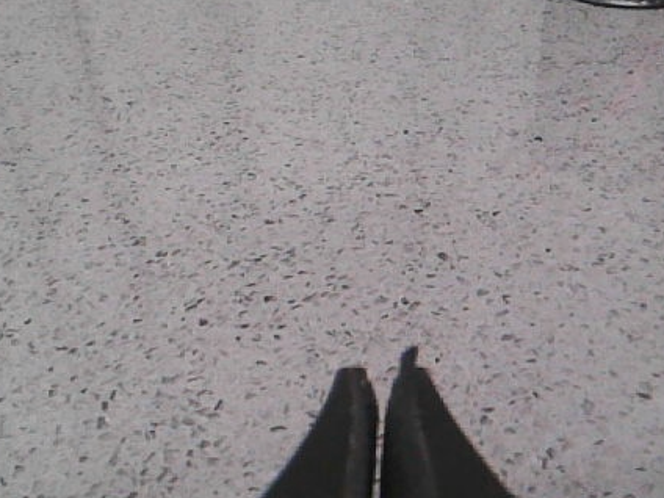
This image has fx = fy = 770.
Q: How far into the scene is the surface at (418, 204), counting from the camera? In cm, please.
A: 23.5
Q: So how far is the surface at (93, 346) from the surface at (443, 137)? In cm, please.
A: 13.4
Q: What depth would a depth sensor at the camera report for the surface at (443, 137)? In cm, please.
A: 26.5
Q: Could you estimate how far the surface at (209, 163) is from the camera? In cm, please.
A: 26.2
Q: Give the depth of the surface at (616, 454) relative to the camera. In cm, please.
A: 15.9
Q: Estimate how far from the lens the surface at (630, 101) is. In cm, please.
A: 27.5
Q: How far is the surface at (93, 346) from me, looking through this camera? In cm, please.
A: 19.7
